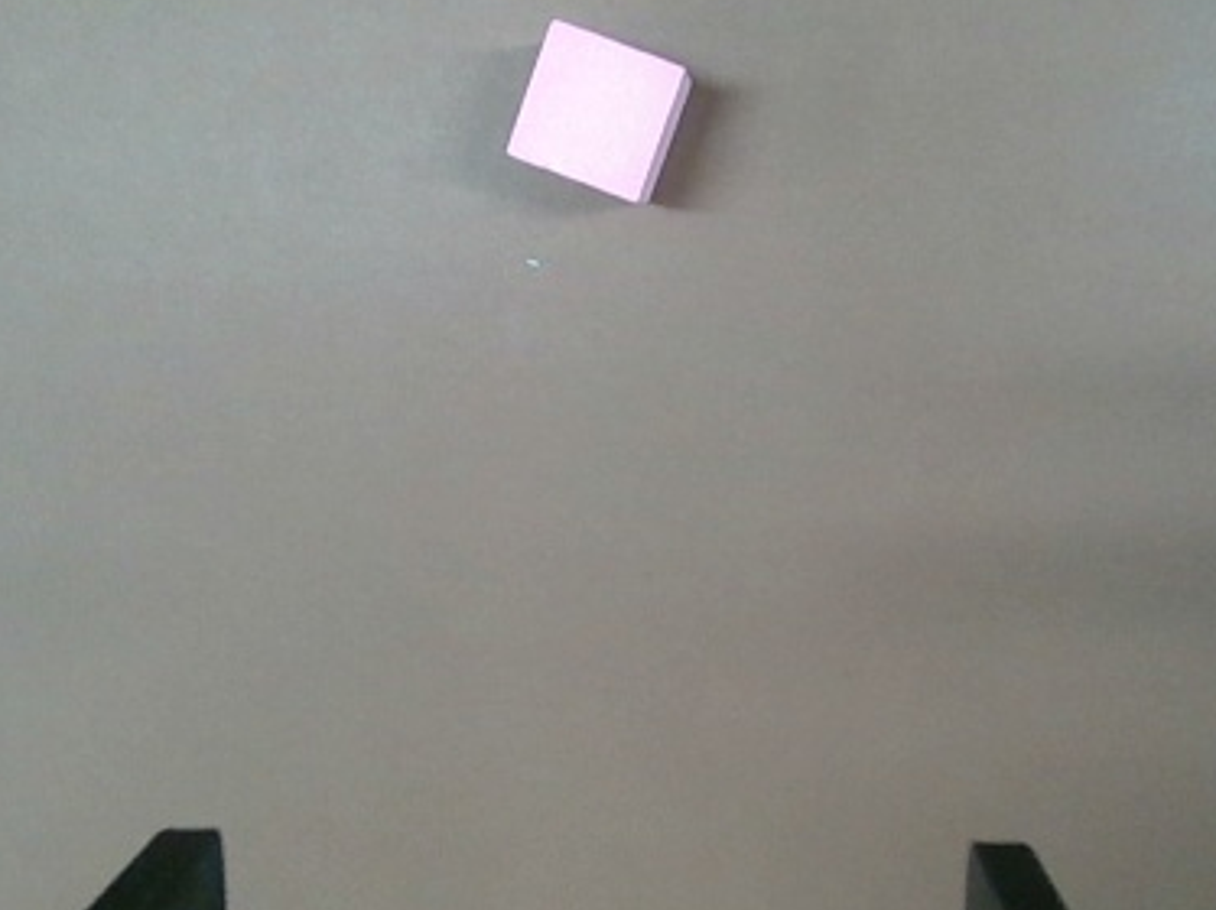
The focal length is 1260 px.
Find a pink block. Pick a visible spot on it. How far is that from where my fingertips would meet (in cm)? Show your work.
Where the fingertips would meet: at (597, 906), depth ≈ 16.4 cm
Pink block: at (606, 105), depth ≈ 52.8 cm
Forward = object depth − fingertip depth = 52.8 − 16.4 = 36.4 cm
Right of the fingertips ≈ -1.9 cm
Down from the fingertips ≈ -19.8 cm
Total distance = √(forward² + right² + down²) = √(36.4² + (-1.9)² + (-19.8)²) = 41.5 cm
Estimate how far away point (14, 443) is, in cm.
63.3
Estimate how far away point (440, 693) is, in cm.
64.1
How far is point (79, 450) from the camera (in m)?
0.63
